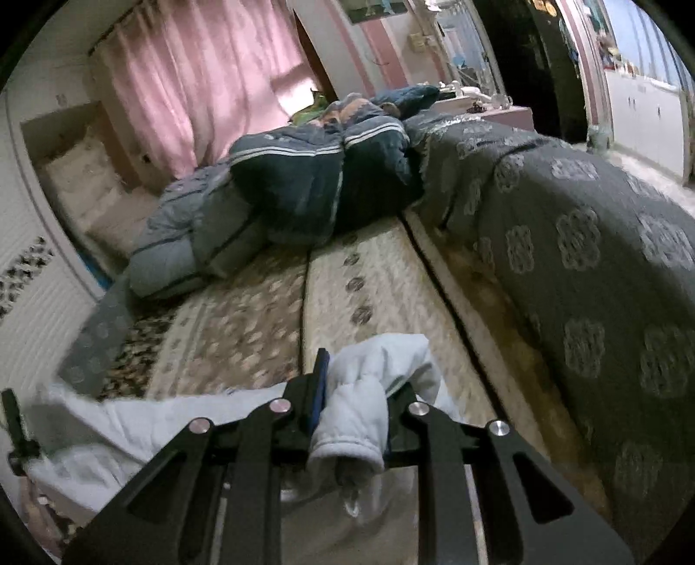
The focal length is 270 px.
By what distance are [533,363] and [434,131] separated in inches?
23.22

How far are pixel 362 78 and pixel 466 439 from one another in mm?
1854

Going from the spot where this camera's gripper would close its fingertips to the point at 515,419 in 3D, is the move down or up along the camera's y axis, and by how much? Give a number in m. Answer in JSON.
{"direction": "down", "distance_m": 0.136}

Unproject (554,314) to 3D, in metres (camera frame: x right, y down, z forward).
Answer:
(0.268, 0.036, 0.271)

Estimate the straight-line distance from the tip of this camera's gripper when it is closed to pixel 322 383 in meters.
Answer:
0.04

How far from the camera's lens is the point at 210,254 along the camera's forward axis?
0.90m

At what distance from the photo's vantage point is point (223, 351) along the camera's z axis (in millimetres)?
614

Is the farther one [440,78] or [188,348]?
[440,78]

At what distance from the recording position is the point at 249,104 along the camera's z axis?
1328mm

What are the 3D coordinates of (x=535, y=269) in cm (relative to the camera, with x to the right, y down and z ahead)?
(26.0, -2.2, 30.5)

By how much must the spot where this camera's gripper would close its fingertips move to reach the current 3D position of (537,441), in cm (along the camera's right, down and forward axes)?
(23.0, 15.4, 9.4)

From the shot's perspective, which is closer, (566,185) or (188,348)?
(566,185)

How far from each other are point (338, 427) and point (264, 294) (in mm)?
699

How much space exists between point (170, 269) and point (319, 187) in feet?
2.31

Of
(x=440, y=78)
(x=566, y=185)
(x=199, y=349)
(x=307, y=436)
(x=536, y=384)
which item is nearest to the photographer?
(x=307, y=436)

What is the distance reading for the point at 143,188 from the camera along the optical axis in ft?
4.91

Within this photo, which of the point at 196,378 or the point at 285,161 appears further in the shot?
the point at 285,161

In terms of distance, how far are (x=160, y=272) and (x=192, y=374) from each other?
1.868 feet

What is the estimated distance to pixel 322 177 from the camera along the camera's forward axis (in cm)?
71.8

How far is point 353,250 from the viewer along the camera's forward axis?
73.0 centimetres

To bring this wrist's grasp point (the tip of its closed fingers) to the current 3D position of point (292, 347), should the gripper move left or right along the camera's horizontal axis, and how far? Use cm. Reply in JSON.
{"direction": "left", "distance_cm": 11.7}

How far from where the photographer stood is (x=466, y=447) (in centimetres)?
6.2

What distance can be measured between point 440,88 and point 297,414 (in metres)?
1.44

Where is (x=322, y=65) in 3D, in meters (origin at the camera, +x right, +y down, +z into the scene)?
(-0.162, -1.373, 1.249)

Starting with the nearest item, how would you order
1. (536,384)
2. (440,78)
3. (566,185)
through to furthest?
(566,185), (536,384), (440,78)

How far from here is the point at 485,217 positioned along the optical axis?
417mm

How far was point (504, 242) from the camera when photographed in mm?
376
